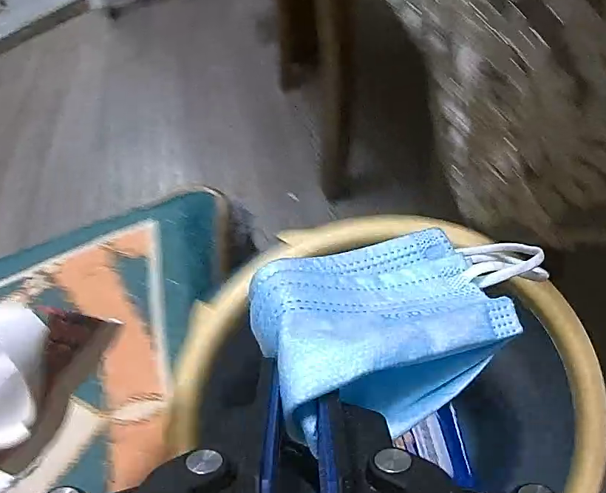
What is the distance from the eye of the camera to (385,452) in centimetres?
7.9

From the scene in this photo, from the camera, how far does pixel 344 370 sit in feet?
0.334

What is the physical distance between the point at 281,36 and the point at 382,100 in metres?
0.220

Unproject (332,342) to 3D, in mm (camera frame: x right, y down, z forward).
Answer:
(7, 23, 108)

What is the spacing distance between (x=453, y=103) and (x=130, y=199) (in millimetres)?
637

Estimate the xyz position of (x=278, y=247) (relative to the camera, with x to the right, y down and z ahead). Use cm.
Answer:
(-1.6, 0.1, 29.4)

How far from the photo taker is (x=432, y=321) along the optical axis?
0.115 m

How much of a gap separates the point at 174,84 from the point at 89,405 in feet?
2.653

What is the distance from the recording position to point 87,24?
129.7cm

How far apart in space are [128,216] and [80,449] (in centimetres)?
21.0

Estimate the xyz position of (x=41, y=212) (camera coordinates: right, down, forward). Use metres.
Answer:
(-0.509, -0.071, 0.783)

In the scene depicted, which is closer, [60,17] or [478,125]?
[478,125]

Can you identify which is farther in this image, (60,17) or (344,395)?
(60,17)

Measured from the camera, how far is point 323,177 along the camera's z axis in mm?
663

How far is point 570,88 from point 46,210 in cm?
87.5

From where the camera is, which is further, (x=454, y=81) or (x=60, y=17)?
(x=60, y=17)

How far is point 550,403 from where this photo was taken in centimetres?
24.9

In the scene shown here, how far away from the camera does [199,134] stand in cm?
81.8

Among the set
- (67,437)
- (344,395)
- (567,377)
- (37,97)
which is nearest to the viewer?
(344,395)

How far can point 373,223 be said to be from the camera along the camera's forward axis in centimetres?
28.9

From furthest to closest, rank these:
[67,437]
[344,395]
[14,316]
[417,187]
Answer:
[417,187]
[67,437]
[14,316]
[344,395]

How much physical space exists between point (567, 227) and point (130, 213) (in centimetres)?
35.3

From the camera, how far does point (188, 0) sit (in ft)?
4.029
